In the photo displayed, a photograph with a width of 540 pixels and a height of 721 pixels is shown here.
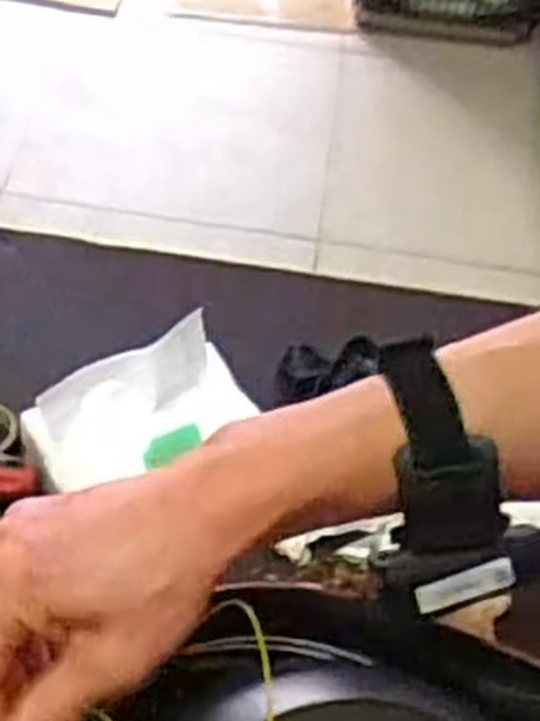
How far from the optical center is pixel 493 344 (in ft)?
1.344

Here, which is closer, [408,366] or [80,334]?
[408,366]

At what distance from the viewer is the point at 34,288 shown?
85.9 centimetres

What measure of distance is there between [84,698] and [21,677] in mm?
31

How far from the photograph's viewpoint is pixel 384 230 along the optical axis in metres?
1.995

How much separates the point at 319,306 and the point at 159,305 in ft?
0.414

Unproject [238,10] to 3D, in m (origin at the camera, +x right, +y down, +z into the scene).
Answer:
(-0.076, -0.735, 2.470)

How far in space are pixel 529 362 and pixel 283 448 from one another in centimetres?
9.2

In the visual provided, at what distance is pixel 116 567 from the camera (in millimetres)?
384

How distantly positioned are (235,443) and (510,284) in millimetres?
1653

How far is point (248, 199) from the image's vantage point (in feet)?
6.404

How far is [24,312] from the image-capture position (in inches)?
33.82

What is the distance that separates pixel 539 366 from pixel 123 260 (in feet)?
1.724

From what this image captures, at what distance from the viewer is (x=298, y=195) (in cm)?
197.1

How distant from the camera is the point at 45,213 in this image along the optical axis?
197.7 centimetres

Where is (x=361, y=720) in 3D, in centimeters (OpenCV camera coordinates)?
(3.7, 14.2, 41.6)

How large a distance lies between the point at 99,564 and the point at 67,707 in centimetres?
5.8

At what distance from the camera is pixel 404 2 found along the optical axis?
7.766ft

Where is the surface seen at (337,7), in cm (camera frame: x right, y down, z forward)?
(13.8, -75.9, 256.2)
